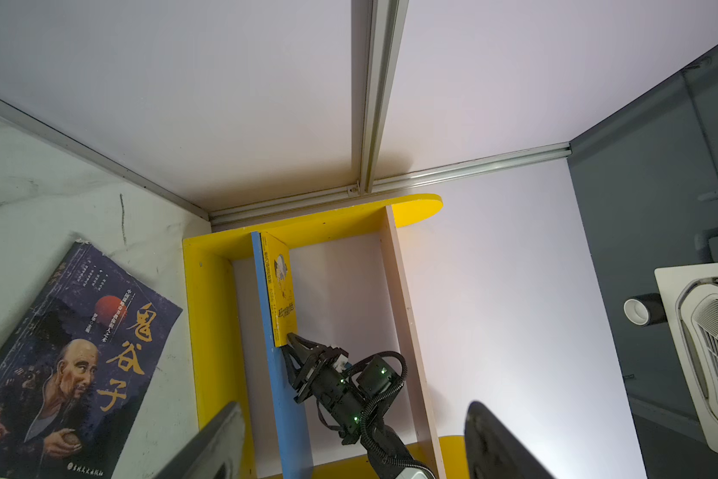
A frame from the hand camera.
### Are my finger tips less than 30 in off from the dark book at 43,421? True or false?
True

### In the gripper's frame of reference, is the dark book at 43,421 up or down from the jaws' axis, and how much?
6.0 in down

